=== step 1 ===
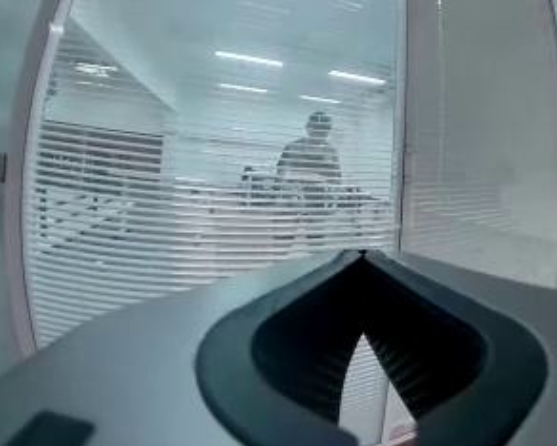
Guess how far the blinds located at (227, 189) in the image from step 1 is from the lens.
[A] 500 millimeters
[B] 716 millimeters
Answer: B
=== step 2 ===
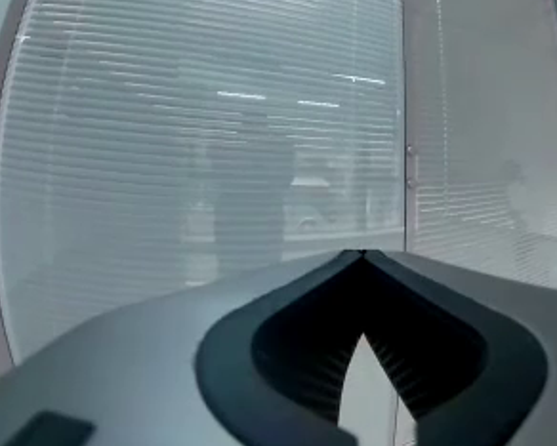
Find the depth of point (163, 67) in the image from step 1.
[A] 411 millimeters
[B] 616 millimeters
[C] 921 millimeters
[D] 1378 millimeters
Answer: B
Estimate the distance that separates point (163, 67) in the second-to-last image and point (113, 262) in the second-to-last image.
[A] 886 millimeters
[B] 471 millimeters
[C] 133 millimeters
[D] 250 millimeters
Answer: B
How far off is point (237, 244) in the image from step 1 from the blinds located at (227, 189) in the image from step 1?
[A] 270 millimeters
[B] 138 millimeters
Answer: B
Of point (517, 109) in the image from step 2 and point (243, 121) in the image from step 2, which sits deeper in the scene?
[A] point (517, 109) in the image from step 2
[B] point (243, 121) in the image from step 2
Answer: A
